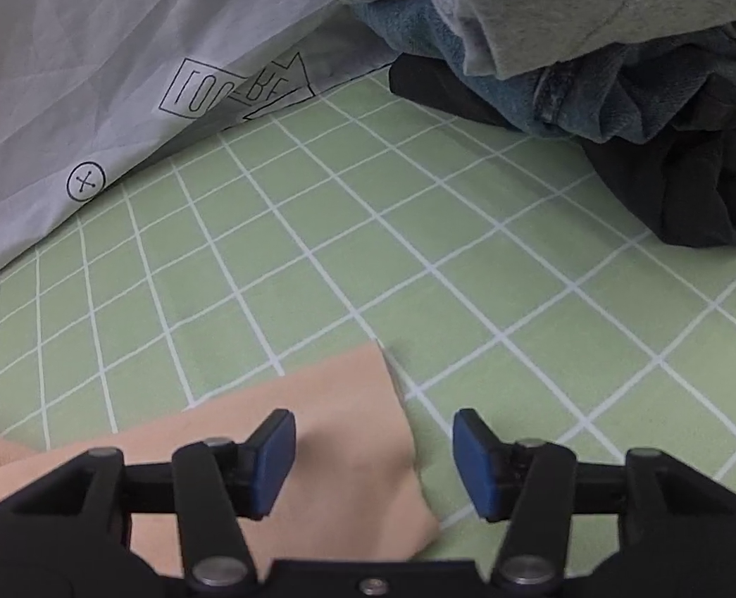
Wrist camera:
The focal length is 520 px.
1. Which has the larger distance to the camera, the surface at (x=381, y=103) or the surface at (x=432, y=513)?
the surface at (x=381, y=103)
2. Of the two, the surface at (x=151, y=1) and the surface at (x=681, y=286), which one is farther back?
the surface at (x=151, y=1)
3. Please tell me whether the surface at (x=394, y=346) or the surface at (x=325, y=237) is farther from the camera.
the surface at (x=325, y=237)
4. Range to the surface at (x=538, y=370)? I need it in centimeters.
17.8 cm
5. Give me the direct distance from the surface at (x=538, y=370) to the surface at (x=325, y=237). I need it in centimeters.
12.1 cm
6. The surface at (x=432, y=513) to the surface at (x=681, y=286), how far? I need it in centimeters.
13.5 cm
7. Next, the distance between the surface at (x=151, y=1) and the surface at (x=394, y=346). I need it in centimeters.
25.9 cm
